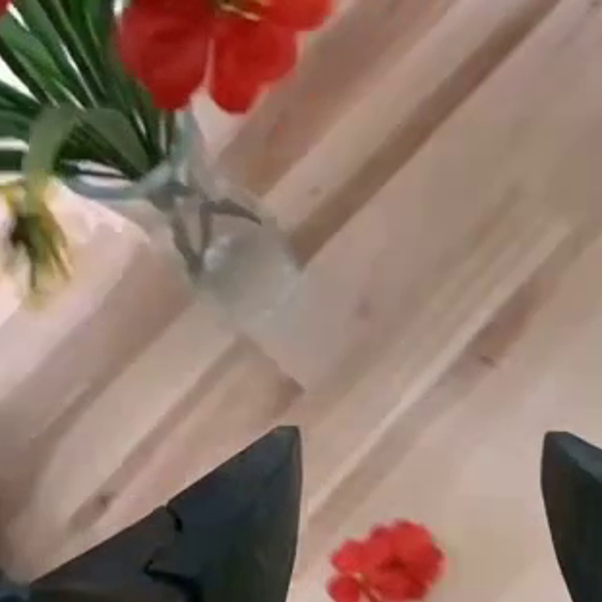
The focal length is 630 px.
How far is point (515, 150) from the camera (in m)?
0.325
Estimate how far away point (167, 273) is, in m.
0.328
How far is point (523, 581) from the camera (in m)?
0.286
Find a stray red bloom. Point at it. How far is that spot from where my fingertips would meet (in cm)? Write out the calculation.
Where the fingertips would meet: pixel (431, 463), depth: about 11.0 cm
Stray red bloom: pixel (390, 564), depth: about 28.4 cm
Ahead = object depth - fingertip depth = 28.4 - 11.0 = 17.4 cm
Right of the fingertips: about -0.3 cm
Down from the fingertips: about 7.6 cm
Straight-line distance = sqrt(ahead^2 + right^2 + down^2) = sqrt(17.4^2 + (-0.3)^2 + 7.6^2) = 19.0 cm
